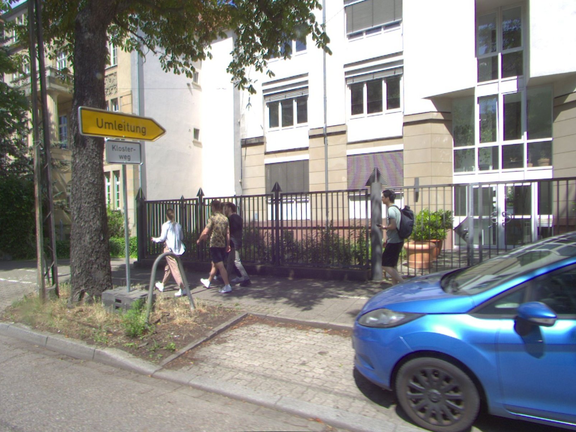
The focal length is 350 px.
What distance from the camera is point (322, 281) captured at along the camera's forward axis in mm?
7889

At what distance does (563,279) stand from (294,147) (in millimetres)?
13347

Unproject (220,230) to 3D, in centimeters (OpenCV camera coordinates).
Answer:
(-134, 29, 697)

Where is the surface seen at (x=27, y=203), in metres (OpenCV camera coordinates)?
(-10.67, -0.48, 14.12)

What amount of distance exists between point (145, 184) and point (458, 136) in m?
16.3

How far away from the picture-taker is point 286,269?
8.59 meters

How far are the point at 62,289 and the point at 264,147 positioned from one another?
34.3ft

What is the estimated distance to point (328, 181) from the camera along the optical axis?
1444 cm

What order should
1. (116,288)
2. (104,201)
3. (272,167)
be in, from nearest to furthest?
(104,201)
(116,288)
(272,167)

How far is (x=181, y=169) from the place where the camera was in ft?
75.6

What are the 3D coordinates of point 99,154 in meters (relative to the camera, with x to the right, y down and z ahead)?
(-3.12, -0.97, 5.76)

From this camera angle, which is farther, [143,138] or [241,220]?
[241,220]

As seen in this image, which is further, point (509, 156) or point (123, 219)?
point (123, 219)

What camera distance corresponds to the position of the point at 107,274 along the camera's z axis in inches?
226

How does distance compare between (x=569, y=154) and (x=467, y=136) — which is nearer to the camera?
(x=569, y=154)

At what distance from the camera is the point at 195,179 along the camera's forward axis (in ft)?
79.5

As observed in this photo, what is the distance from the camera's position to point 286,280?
813 cm

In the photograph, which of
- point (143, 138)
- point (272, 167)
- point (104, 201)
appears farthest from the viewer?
point (272, 167)

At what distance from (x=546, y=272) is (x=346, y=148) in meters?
12.0

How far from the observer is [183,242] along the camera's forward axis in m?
7.01

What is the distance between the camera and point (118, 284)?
8.11 m

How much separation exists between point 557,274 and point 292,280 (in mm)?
6127

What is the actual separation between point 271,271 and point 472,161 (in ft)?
31.6
